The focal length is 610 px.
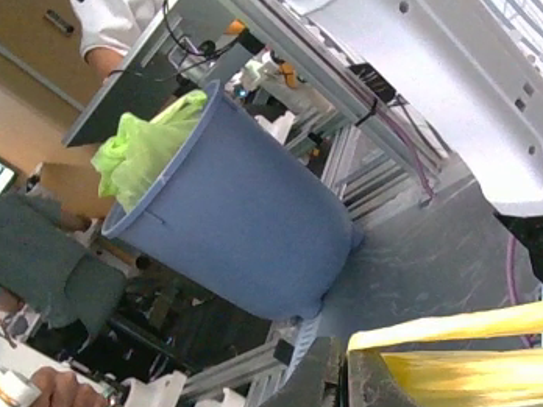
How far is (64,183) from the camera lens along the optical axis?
3428 mm

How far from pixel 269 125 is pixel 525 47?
2.822ft

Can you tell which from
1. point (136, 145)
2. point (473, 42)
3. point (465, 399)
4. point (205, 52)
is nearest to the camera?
point (465, 399)

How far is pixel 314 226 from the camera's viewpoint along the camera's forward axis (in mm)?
808

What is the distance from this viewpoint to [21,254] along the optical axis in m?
2.86

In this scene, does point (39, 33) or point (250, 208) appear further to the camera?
point (39, 33)

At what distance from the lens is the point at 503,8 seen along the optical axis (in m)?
0.67

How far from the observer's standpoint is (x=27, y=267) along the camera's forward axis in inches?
112.81

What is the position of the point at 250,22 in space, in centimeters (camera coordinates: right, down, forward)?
(-2.2, -21.1, 74.5)

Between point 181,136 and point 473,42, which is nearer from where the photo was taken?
point 473,42

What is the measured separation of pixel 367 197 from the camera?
93.9cm

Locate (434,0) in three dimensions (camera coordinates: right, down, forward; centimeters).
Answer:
(8.6, -10.5, 32.1)

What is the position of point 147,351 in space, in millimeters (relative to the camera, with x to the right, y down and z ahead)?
(-701, 848, 3475)

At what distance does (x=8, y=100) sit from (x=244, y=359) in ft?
9.16

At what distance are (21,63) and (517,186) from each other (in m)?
3.28

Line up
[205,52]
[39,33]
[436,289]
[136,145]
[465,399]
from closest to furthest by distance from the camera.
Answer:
[465,399], [436,289], [136,145], [205,52], [39,33]

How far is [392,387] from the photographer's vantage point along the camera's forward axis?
0.10m

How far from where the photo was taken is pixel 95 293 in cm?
300.0

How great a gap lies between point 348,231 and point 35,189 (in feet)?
9.33

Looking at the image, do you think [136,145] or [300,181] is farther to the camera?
[300,181]

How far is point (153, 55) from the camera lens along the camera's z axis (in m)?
0.94

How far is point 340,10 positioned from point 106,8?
692 millimetres

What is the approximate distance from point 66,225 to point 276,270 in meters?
2.75
